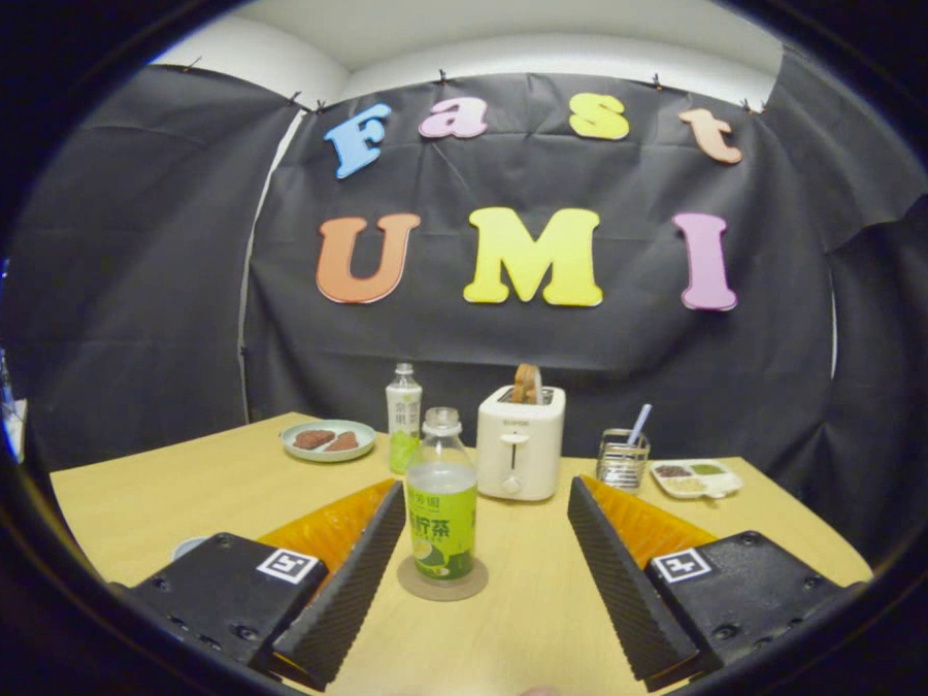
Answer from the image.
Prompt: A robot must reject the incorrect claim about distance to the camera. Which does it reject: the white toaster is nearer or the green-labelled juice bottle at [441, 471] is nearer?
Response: The white toaster is nearer.

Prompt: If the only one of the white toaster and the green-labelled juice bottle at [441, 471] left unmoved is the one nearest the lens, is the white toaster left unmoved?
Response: No.

